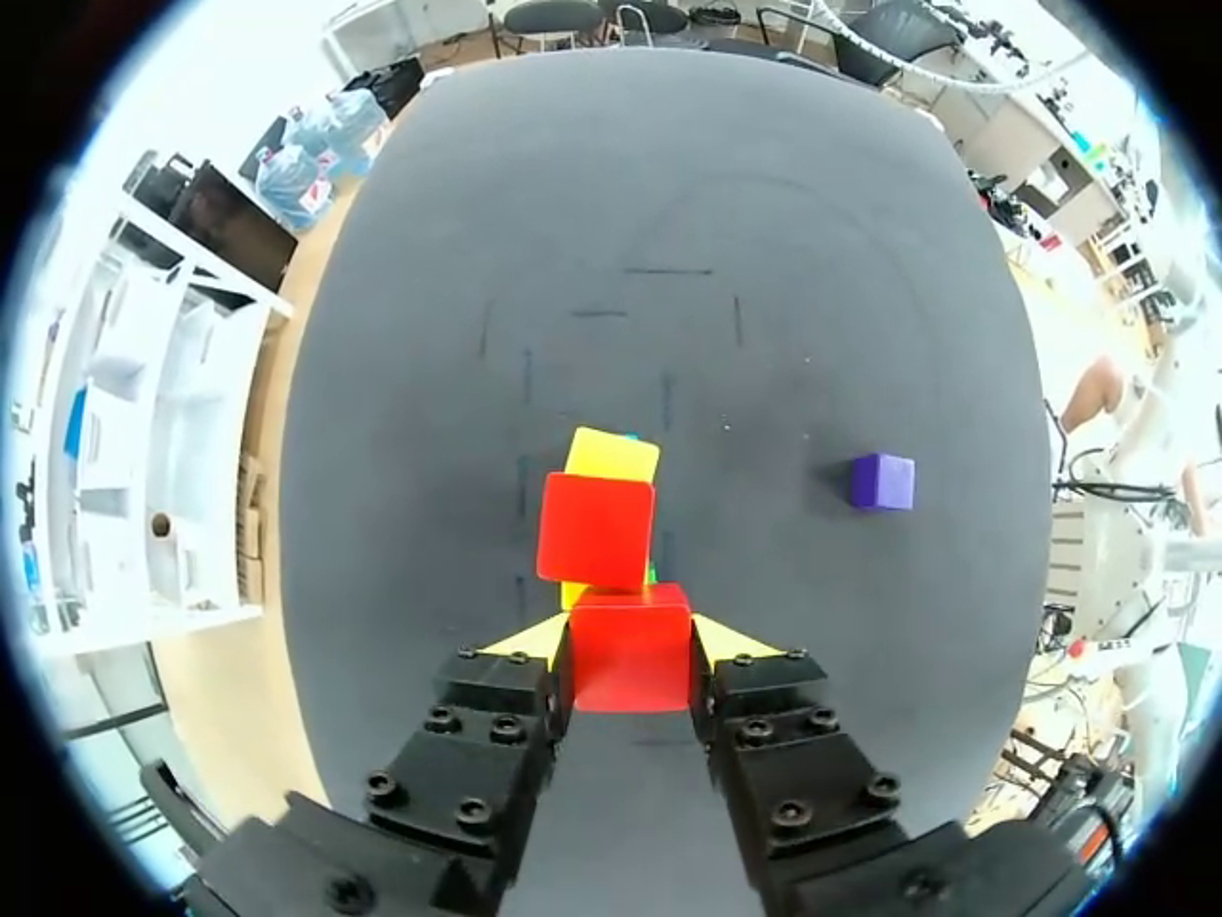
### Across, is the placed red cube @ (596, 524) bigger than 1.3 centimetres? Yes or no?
yes

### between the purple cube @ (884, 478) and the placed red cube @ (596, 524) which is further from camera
the purple cube

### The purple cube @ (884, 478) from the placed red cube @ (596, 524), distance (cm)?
~17.6 centimetres

